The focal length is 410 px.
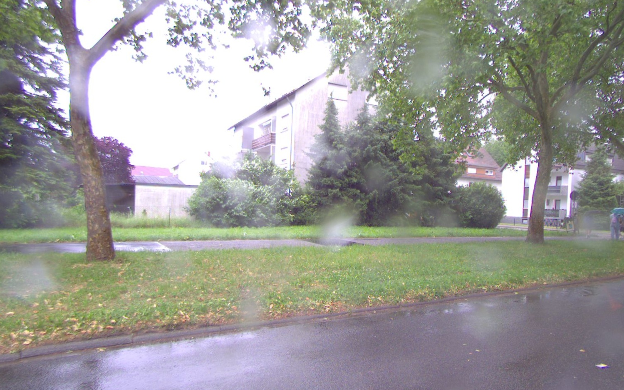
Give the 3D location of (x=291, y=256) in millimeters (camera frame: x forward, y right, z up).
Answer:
(9695, -485, -1408)

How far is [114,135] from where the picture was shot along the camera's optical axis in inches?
2047

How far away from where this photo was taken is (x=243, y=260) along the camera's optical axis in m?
8.92

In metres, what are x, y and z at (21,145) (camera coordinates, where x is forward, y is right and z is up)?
(17.89, -12.52, 2.05)

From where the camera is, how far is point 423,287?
727 centimetres

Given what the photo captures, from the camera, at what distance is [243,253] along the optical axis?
32.4 feet

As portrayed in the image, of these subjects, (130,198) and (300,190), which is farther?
(300,190)

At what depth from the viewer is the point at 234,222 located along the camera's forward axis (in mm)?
24571

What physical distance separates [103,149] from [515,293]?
49.8 meters

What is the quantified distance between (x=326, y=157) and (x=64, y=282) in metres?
24.9

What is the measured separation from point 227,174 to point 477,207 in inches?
827

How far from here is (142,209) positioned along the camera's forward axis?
87.0 ft

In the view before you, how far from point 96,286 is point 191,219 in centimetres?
1796

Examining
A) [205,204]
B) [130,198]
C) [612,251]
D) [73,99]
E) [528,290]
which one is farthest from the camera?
[130,198]

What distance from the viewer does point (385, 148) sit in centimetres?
3213

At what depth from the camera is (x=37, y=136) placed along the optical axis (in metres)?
19.1

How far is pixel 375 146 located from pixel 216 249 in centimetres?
2217

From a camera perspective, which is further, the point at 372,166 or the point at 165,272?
the point at 372,166

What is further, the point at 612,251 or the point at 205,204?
the point at 205,204

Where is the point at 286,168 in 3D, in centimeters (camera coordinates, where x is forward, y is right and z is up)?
(2903, -179, 179)

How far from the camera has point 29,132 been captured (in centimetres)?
1940

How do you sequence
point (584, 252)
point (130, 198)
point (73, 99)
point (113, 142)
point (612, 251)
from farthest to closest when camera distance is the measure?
point (113, 142) → point (130, 198) → point (612, 251) → point (584, 252) → point (73, 99)

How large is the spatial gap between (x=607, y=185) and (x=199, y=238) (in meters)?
49.2
